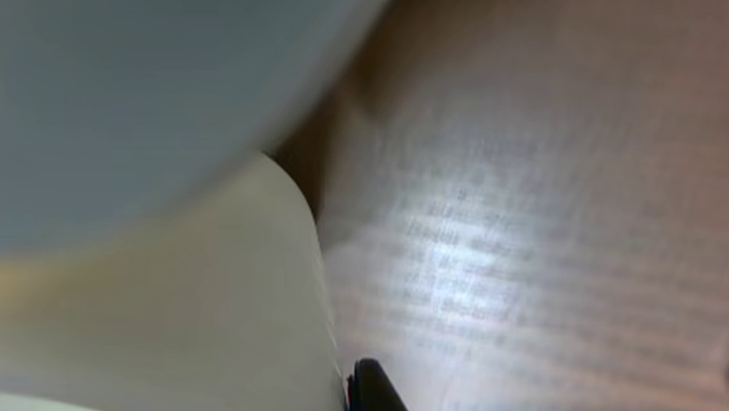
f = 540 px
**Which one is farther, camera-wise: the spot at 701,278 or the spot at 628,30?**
Looks like the spot at 701,278.

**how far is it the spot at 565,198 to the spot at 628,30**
Around 1.5 inches, point to point.

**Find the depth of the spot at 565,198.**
Around 4.9 inches.

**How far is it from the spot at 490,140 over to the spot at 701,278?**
The distance is about 2.5 inches.

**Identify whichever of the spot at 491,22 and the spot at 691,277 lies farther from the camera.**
It's the spot at 691,277.

